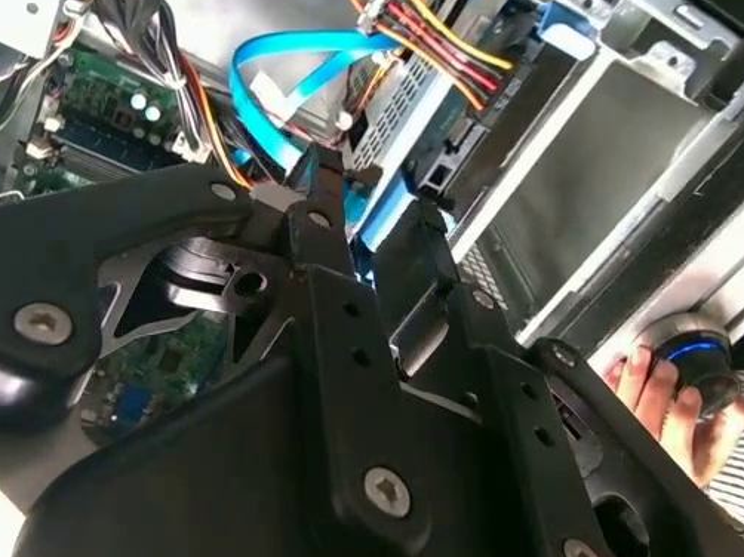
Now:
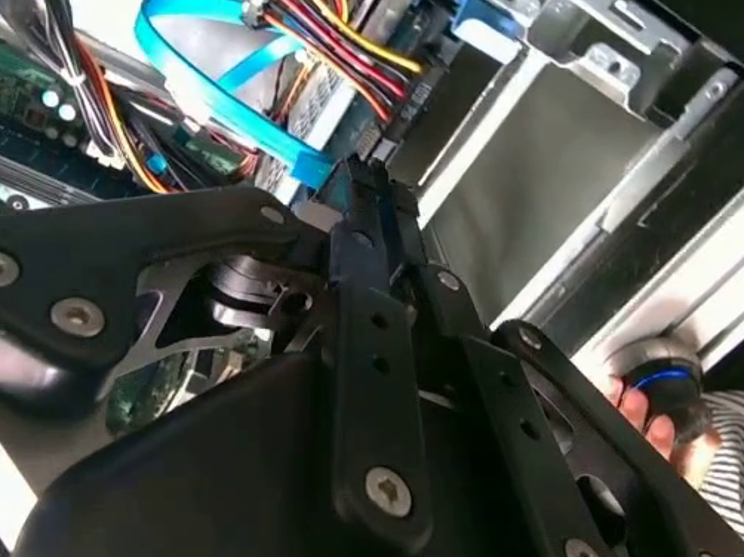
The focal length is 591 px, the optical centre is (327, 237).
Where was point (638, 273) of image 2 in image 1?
[692, 236]
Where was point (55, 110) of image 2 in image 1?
[142, 112]
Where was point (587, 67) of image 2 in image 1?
[648, 61]
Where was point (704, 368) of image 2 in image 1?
[732, 339]
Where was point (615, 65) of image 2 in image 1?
[673, 59]
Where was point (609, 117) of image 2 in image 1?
[658, 104]
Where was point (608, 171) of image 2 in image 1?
[659, 151]
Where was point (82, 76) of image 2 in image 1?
[183, 80]
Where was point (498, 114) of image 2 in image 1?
[572, 103]
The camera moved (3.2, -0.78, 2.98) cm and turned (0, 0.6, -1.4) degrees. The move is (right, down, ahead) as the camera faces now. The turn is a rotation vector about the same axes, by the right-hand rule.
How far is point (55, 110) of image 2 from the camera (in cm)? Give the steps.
Match in image 1: (142, 112)
Lens distortion: small
Corrected for the turn = (142, 112) rotated by (0, -0.6, 1.4) degrees = (138, 107)
Shift in x = 138 - 55 = 83 px
Pixels from centre = 138 - 327 = -189 px
Depth = (focal length * move right - pixels from centre * move ahead) / shift = (591 * 3.2 - (-189) * 2.98) / 83 = (1891.2 - (-563.22)) / 83 = 2454.42 / 83 = 29.6 cm
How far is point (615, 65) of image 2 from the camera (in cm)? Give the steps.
Match in image 1: (673, 59)
Lens distortion: small
Corrected for the turn = (673, 59) rotated by (0, -0.6, 1.4) degrees = (669, 68)
Shift in x = 669 - 615 = 54 px
Pixels from centre = 669 - 327 = 342 px
Depth = (focal length * move right - pixels from centre * move ahead) / shift = (591 * 3.2 - 342 * 2.98) / 54 = (1891.2 - 1019.16) / 54 = 872.04 / 54 = 16.1 cm
